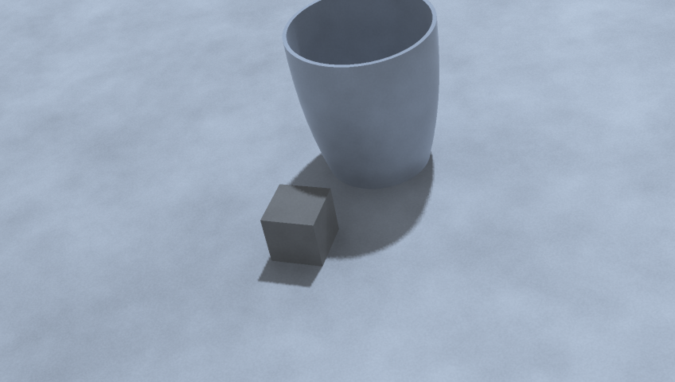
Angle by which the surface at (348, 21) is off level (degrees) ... 88
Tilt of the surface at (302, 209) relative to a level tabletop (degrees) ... 0
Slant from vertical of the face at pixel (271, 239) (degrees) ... 0
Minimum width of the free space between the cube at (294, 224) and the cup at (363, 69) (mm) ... 24
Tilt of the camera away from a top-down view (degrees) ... 51
